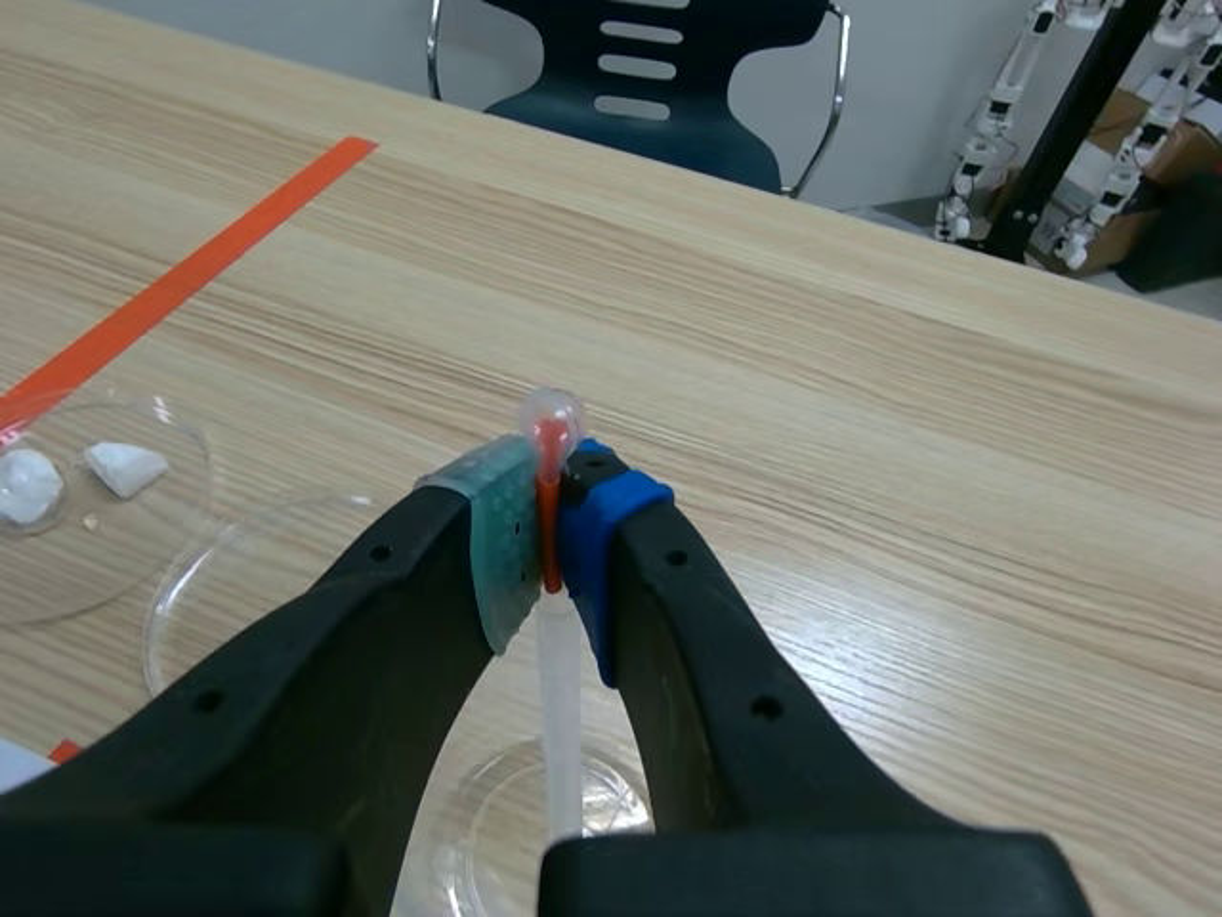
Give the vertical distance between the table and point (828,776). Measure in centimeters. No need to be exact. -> 17
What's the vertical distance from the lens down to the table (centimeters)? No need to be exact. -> 23
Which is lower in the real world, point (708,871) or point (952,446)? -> point (952,446)
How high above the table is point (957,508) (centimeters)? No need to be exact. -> 0
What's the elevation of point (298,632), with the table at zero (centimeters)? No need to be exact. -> 16
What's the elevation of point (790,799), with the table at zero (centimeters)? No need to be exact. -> 17
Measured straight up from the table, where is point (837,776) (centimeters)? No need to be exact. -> 17
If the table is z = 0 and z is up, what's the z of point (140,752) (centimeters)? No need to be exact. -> 16
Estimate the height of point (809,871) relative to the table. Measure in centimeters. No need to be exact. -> 18
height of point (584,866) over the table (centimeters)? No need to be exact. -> 18
